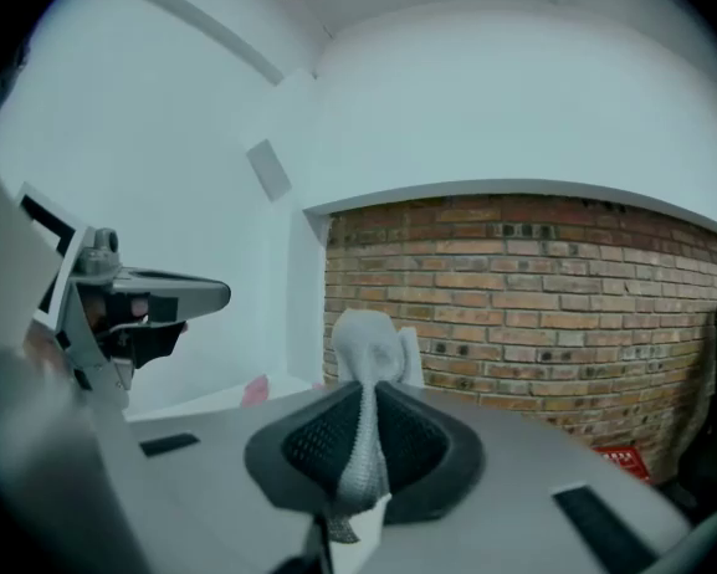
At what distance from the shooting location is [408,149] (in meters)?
0.52

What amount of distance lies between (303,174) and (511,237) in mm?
840

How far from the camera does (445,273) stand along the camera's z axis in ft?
2.02

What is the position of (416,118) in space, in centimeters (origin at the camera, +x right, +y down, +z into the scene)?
(19.4, -58.1, 50.3)

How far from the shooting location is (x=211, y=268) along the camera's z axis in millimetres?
565

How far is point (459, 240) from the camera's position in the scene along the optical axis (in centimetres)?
59.4

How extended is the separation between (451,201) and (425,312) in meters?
0.41

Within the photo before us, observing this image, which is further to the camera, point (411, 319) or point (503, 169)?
point (411, 319)

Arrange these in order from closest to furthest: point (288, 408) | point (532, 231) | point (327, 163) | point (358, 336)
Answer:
point (288, 408), point (358, 336), point (532, 231), point (327, 163)

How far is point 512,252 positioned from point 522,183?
224 millimetres

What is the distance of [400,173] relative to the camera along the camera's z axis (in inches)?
21.25

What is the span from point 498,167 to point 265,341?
40.47 inches

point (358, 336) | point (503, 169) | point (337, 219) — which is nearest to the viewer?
point (358, 336)

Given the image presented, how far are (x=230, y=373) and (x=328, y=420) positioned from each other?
2.490 ft

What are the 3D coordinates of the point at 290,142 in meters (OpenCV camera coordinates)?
(-0.287, -0.598, 0.648)

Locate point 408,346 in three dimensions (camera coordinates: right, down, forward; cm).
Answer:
(3.5, 4.2, 12.6)

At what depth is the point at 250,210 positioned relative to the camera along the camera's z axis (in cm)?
68.5

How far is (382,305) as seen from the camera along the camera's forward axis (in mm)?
721

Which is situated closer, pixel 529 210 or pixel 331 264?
pixel 529 210

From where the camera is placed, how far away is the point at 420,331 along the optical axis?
0.65 m

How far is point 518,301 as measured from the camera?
0.49 meters

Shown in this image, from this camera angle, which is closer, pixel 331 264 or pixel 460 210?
pixel 460 210

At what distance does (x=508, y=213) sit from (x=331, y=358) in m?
0.92
